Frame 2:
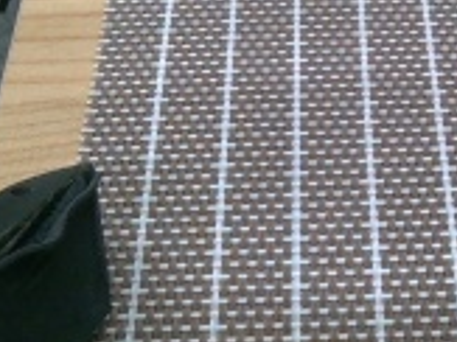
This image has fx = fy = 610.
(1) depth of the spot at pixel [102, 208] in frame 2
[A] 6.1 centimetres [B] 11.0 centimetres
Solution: [B]
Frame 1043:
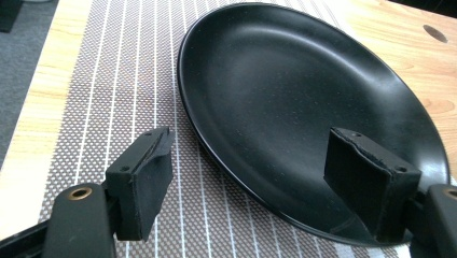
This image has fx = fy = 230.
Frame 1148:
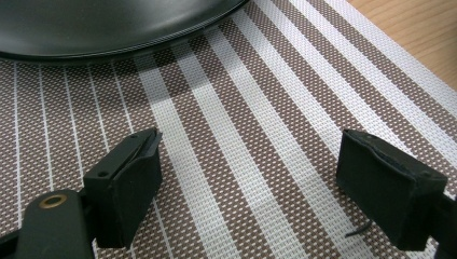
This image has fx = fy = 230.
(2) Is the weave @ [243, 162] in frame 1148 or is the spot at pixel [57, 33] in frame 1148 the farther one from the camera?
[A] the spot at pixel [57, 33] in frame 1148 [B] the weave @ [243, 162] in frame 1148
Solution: [A]
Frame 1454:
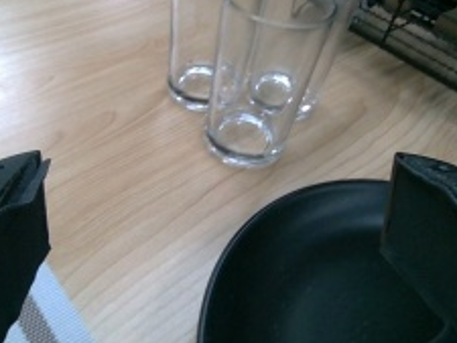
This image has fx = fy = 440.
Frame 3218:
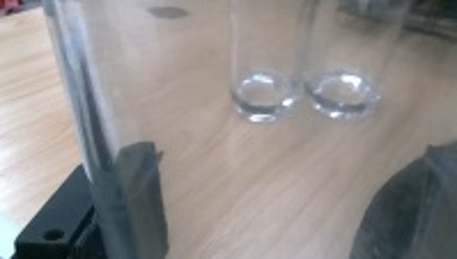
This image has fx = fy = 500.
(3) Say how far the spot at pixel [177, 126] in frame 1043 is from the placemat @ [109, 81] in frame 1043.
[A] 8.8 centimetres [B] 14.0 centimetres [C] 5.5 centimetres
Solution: [C]
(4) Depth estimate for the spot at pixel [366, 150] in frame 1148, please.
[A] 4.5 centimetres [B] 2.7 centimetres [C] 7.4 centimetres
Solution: [C]
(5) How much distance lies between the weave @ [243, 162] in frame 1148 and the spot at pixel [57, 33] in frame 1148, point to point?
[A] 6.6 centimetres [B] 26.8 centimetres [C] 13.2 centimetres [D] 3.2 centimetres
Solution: [C]
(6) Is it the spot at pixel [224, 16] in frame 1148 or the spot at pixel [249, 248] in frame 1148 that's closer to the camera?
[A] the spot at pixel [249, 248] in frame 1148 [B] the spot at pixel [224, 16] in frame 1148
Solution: [A]
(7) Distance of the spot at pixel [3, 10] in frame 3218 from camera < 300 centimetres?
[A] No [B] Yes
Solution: [B]
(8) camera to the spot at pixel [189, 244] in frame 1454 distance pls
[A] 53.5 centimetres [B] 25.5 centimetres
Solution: [B]
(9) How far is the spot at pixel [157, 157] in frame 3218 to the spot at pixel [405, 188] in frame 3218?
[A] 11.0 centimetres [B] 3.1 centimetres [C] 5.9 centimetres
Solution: [B]
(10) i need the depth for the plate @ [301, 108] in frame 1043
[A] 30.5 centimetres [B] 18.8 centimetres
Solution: [B]
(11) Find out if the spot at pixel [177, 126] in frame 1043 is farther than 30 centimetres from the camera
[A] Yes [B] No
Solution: [B]
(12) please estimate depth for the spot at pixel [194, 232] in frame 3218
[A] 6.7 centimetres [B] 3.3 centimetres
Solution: [A]
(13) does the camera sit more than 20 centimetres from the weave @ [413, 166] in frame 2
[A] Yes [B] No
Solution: [B]
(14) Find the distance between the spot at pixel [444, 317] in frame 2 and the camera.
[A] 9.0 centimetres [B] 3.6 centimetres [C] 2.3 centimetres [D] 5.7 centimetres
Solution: [A]
